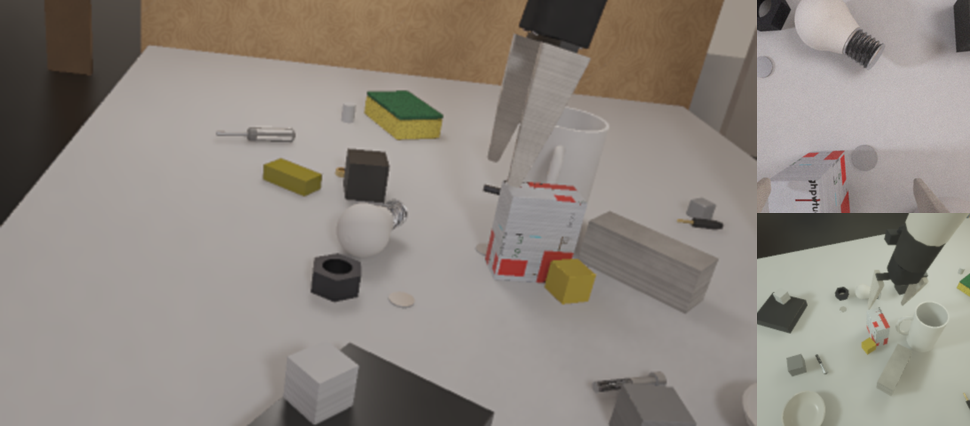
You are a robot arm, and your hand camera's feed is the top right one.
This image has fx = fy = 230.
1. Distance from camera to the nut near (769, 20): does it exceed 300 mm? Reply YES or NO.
NO.
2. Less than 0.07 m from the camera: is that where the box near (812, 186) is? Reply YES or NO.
NO.
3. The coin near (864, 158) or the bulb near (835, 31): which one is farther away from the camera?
The coin.
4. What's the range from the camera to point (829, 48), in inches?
7.5 in.
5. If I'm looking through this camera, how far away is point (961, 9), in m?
0.183 m.
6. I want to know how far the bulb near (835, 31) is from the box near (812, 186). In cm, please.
11.4 cm.
